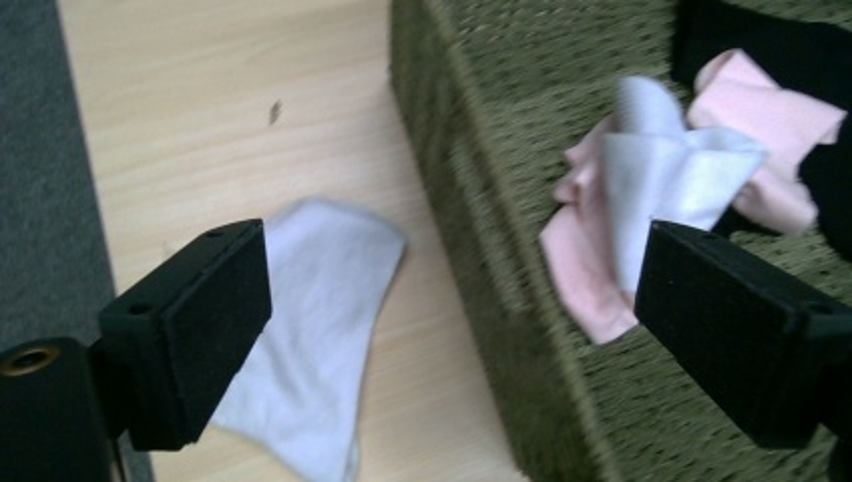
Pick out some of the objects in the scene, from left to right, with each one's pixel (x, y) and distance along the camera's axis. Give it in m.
- white sock: [332, 266]; 0.249 m
- green woven basket: [491, 95]; 0.284 m
- white sock: [654, 167]; 0.216 m
- black sock: [812, 59]; 0.305 m

